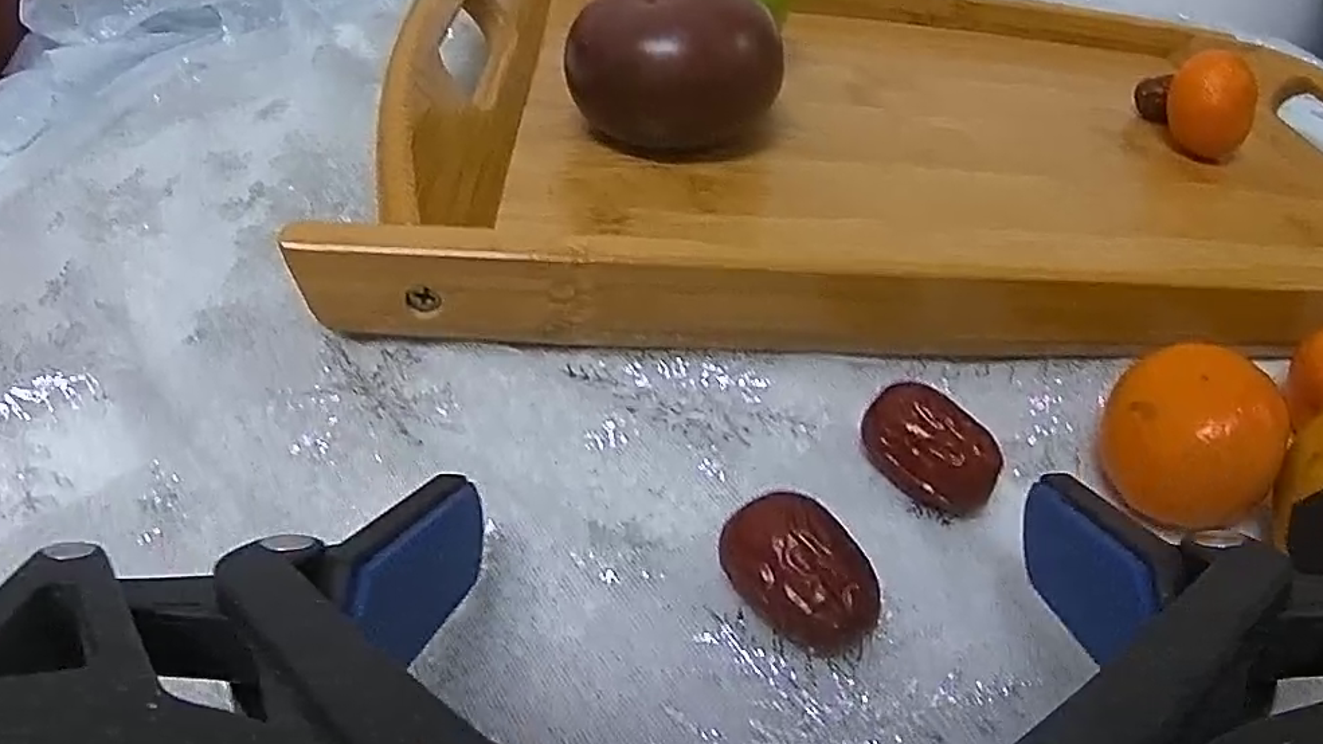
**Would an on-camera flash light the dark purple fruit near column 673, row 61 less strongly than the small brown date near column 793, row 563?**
yes

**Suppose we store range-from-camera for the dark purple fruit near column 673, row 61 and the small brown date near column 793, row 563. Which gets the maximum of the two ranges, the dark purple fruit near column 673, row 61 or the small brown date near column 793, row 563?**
the dark purple fruit

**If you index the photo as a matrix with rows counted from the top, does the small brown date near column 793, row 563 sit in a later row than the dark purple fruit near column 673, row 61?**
yes

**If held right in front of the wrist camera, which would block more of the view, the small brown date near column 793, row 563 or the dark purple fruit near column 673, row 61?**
the dark purple fruit

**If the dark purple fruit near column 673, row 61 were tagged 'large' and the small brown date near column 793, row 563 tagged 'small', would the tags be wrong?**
no

